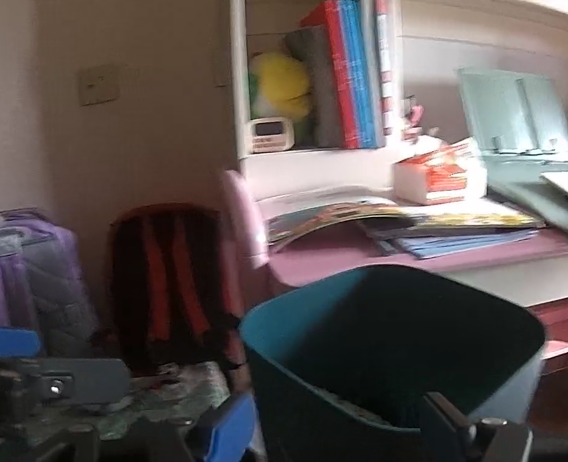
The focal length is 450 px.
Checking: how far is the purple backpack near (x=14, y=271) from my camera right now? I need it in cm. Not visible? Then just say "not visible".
Approx. 74.8 centimeters
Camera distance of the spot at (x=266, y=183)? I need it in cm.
Approx. 81.0 centimeters
